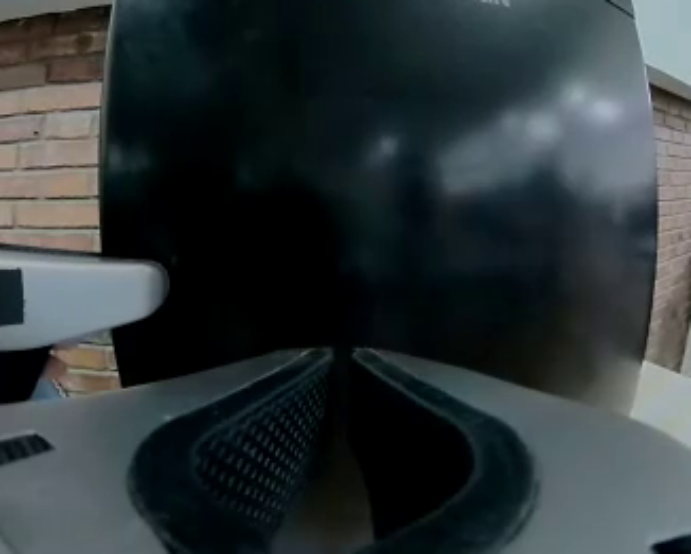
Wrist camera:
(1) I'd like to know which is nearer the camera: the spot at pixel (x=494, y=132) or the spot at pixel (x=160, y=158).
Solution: the spot at pixel (x=160, y=158)
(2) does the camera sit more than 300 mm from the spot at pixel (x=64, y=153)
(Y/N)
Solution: Y
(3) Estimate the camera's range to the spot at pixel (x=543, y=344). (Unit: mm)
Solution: approximately 190 mm
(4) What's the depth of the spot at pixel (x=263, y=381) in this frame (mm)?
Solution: approximately 92 mm
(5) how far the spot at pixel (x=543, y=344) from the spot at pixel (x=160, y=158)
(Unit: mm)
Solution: approximately 241 mm
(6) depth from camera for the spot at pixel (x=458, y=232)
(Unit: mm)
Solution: approximately 165 mm
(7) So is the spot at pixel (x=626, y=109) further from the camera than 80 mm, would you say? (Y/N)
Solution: Y
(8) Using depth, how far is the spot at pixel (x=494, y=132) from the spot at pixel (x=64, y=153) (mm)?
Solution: approximately 734 mm
